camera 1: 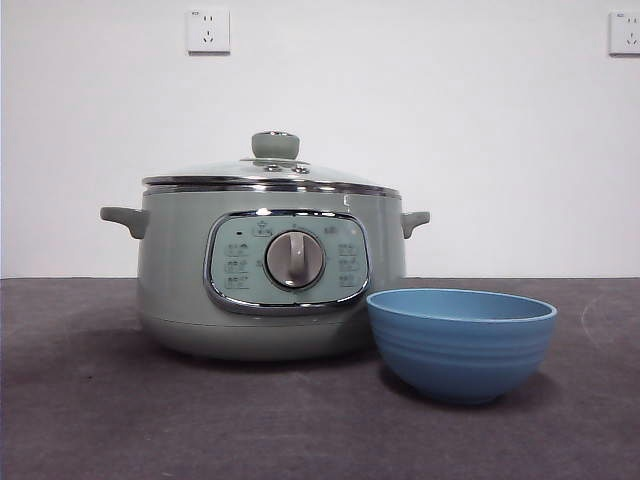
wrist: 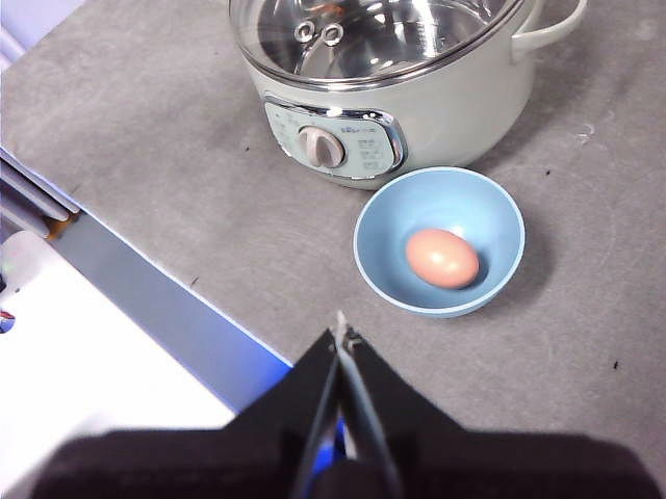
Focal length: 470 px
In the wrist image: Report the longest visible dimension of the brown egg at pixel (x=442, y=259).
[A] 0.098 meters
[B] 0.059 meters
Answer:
[B]
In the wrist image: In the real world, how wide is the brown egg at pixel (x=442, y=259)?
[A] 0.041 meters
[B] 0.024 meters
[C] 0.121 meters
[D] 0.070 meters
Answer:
[A]
